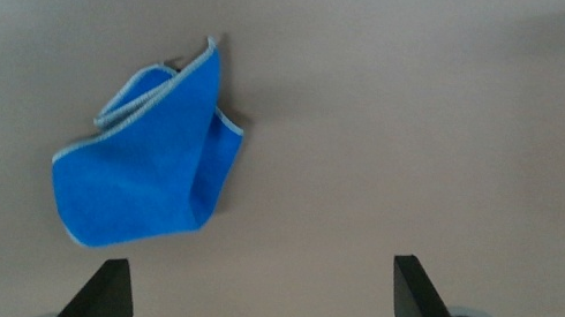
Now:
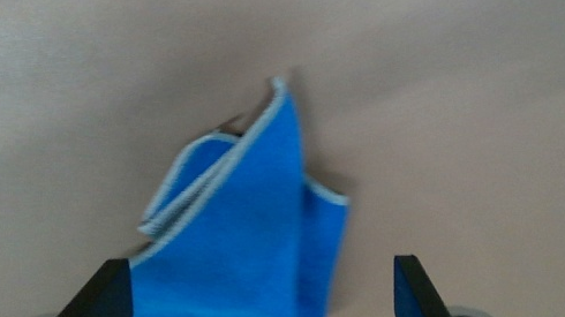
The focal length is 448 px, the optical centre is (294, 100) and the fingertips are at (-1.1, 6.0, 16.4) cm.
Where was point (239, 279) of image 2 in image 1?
[156, 168]
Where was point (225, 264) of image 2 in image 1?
[149, 156]
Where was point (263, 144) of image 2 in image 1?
[192, 80]
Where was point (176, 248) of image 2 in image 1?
[117, 139]
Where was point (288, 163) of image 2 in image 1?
[207, 96]
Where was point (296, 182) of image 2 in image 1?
[210, 111]
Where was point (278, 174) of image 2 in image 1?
[199, 102]
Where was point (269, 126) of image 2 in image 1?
[198, 68]
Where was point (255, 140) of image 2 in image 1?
[187, 76]
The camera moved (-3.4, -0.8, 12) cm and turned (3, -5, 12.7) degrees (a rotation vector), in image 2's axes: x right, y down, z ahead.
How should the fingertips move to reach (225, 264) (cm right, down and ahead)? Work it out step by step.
Match in image 1: (149, 156)
Lens distortion: small
With the camera's turn undone = (149, 156) rotated by (-3, 5, -12.7) degrees = (208, 204)
Disparity in y = 204 - 264 = -60 px
Pixels from centre = 204 - 100 = 104 px
Depth = (focal length * move down - pixels from centre * move ahead) / disparity = (448 * (-0.8) - 104 * 12) / (-60) = (-358.4 - 1248) / (-60) = -1606.4 / (-60) = 26.8 cm
Right of the camera = (x - centre x) * depth / focal length = (225 - 294) * 26.8 / 448 = -4.1 cm
Down from the camera = (y - centre y) * depth / focal length = (264 - 100) * 26.8 / 448 = 9.8 cm
From the fingertips = (right, down, depth) - fingertips = (-4.1, 9.8, 26.8) - (-1.1, 6.0, 16.4) = (-3.0, 3.8, 10.4) cm
Between the fingers? no
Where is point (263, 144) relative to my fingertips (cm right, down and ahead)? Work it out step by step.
Match in image 1: (192, 80)
Lens distortion: small
With the camera's turn undone = (192, 80) rotated by (-3, 5, -12.7) degrees = (233, 122)
Disparity in x = 233 - 263 = -30 px
Pixels from centre = 233 - 294 = -61 px
Depth = (focal length * move right - pixels from centre * move ahead) / disparity = (448 * (-3.4) - (-61) * 12) / (-30) = (-1523.2 - (-732)) / (-30) = -791.2 / (-30) = 26.4 cm
Right of the camera = (x - centre x) * depth / focal length = (263 - 294) * 26.4 / 448 = -1.8 cm
Down from the camera = (y - centre y) * depth / focal length = (144 - 100) * 26.4 / 448 = 2.6 cm
From the fingertips = (right, down, depth) - fingertips = (-1.8, 2.6, 26.4) - (-1.1, 6.0, 16.4) = (-0.7, -3.4, 10.0) cm
Between the fingers? no
